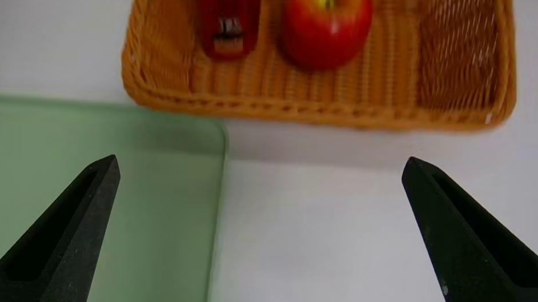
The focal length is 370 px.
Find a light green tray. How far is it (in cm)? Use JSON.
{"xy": [29, 148], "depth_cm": 37.3}
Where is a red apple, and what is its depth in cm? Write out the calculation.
Position in the image: (326, 27)
Opposite edges: (282, 23), (370, 23)
Size in the image = 370 - 282 = 88 px
Actual size: about 7.3 cm
Depth = focal length * actual size / size in the image = 370 * 7.3 / 88 = 30.7 cm
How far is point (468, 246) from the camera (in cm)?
8.4
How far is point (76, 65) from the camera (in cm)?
40.0
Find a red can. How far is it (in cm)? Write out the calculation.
Position in the image: (228, 12)
Opposite edges: (199, 19), (258, 19)
Size in the image = 258 - 199 = 59 px
Actual size: about 5.0 cm
Depth = focal length * actual size / size in the image = 370 * 5.0 / 59 = 31.4 cm
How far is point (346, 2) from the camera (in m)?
0.30
